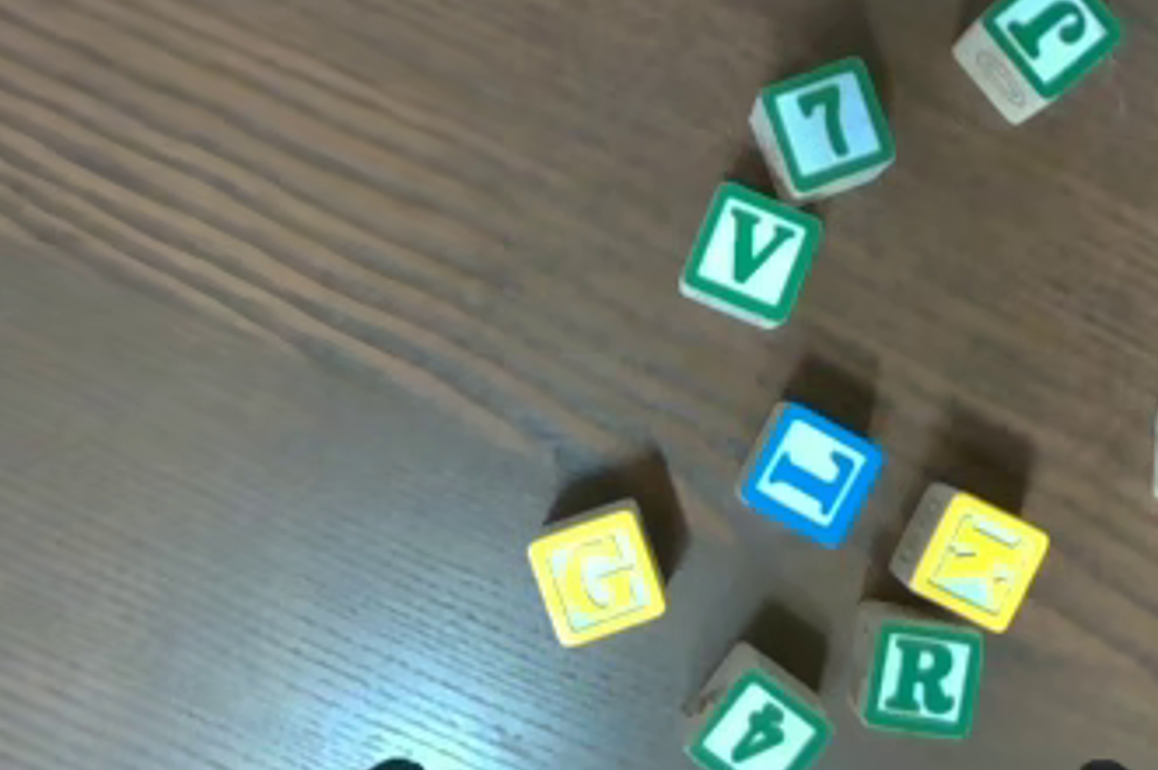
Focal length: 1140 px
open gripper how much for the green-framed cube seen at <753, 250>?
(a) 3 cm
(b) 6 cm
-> (a)
